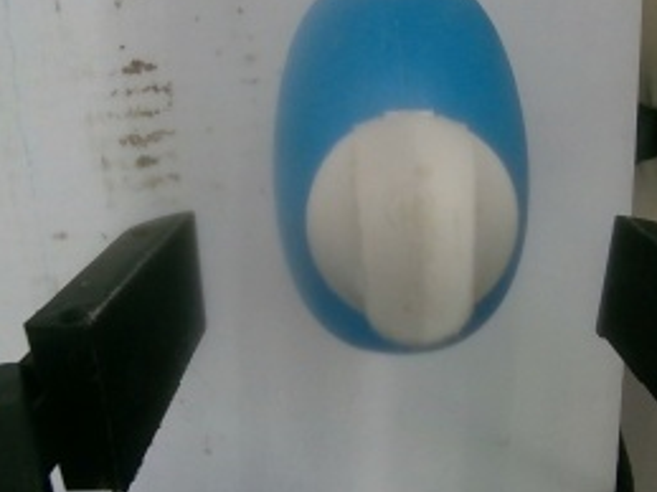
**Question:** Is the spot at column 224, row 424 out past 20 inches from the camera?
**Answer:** no

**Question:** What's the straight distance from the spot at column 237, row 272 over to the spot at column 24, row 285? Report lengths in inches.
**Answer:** roughly 4 inches

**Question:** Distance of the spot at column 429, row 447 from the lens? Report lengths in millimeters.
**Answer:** roughly 295 millimeters

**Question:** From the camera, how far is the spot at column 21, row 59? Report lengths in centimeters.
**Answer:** roughly 27 centimeters

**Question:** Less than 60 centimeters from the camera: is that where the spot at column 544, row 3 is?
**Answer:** yes

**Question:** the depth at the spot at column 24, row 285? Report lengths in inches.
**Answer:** roughly 12 inches

